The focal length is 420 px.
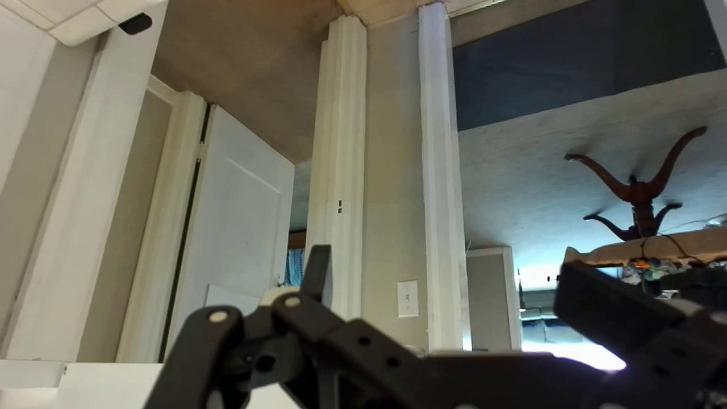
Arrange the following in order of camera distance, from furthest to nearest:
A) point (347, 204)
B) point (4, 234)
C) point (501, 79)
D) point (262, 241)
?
point (262, 241), point (501, 79), point (347, 204), point (4, 234)

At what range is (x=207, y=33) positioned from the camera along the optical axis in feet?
6.237

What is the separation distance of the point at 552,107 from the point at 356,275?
5.414 ft

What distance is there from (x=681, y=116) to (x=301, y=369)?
2955 millimetres

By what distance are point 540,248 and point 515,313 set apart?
0.887 m

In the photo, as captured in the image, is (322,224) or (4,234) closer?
(4,234)

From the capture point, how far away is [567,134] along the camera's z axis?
102.62 inches

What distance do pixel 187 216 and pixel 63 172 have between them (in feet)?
5.522

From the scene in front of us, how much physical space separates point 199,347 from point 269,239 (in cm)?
260.8

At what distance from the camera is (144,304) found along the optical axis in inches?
77.12

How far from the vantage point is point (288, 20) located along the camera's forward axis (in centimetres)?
180.7

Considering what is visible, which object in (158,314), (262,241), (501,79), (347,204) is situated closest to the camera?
(347,204)

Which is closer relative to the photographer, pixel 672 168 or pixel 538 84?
pixel 538 84

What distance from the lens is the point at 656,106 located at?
2305mm

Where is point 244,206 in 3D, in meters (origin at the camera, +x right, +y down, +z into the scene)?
(-0.726, -0.005, 2.471)

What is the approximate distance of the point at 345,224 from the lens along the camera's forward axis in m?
1.422

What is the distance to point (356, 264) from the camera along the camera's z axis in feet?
4.660

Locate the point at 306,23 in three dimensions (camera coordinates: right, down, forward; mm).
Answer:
(-263, -801, 1816)

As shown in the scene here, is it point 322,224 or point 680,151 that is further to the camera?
point 680,151

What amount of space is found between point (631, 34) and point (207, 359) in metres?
2.269

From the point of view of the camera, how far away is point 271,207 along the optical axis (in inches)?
106.21

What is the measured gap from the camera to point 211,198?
224.7 cm

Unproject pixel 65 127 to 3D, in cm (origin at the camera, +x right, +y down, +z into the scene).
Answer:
(-45.6, -12.1, 63.1)
